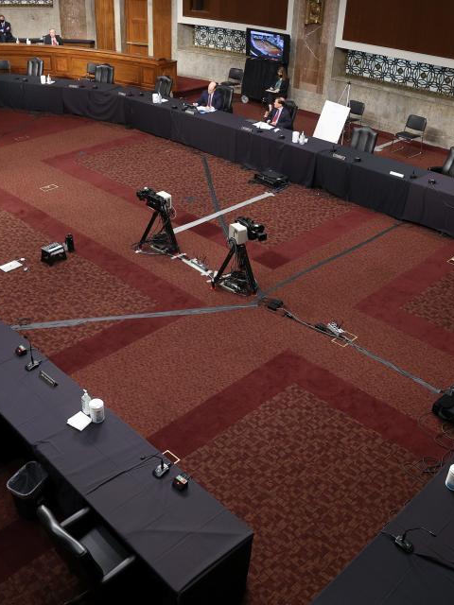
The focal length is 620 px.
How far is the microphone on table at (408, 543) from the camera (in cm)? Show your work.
Opposite edges: (396, 546), (433, 531)
Physical size ≈ 29.3 cm
Size in the image = sqrt((433 - 396)^2 + (546 - 531)^2) = 40 px
Depth = focal length * physical size / size in the image = 620 * 29.3 / 40 = 454.1 cm
